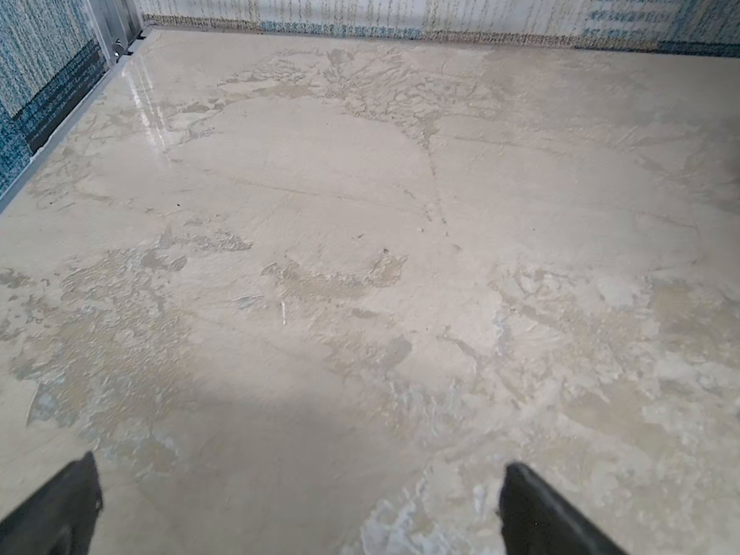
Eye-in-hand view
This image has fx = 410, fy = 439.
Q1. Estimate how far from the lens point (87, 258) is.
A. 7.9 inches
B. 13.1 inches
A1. A

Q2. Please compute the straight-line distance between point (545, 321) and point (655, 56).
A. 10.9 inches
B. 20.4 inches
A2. A

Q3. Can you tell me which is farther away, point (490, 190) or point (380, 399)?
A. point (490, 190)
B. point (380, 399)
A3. A

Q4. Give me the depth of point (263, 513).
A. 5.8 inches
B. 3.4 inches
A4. A

